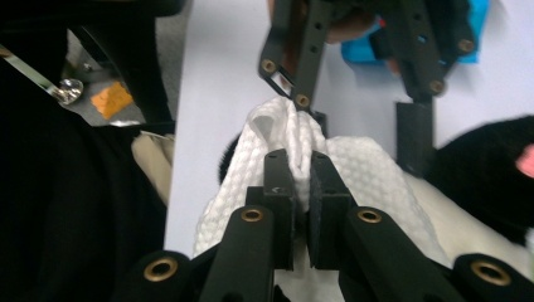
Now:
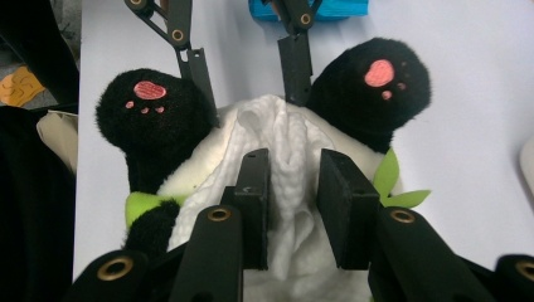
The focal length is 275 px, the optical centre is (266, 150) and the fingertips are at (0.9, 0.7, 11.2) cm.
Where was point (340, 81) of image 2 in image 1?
[483, 163]
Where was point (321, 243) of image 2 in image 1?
out of view
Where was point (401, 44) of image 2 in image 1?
out of view
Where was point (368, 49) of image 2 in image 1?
[522, 130]
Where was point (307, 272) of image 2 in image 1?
out of view
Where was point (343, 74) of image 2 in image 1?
[487, 156]
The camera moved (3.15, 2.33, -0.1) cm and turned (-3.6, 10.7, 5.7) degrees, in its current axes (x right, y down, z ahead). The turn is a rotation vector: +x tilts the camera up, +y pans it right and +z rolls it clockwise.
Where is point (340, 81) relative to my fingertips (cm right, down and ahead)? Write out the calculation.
Same point in image 1: (483, 163)
Lens distortion: small
Without the rotation = (483, 163) rotated by (3.6, -10.7, -5.7) degrees = (409, 128)
Shift in x = 409 − 340 = 69 px
Pixels from centre = 409 − 266 = 143 px
Depth = (focal length × move right − pixels from centre × move ahead) ÷ shift = (275 × 3.15 − 143 × (-0.1)) ÷ 69 = (866.25 − (-14.3)) ÷ 69 = 880.55 ÷ 69 = 12.8 cm
Right of the camera = (x − centre x) × depth ÷ focal length = (340 − 266) × 12.8 ÷ 275 = 3.4 cm
Down from the camera = (y − centre y) × depth ÷ focal length = (81 − 150) × 12.8 ÷ 275 = -3.2 cm
Offset = (right, down, depth) − fingertips = (3.4, -3.2, 12.8) − (0.9, 0.7, 11.2) = (2.5, -3.9, 1.6) cm
Between the fingers? no
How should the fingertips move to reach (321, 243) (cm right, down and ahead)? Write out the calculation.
Same point in image 1: out of view, so can't triangulate
Estimated depth ≈ 9.3 cm
Right of the camera = (x − centre x) × depth ÷ focal length = (321 − 266) × 9.3 ÷ 275 = 1.9 cm
Down from the camera = (y − centre y) × depth ÷ focal length = (243 − 150) × 9.3 ÷ 275 = 3.1 cm
Offset = (right, down, depth) − fingertips = (1.9, 3.1, 9.3) − (0.9, 0.7, 11.2) = (1.0, 2.4, -1.9) cm
Between the fingers? maybe
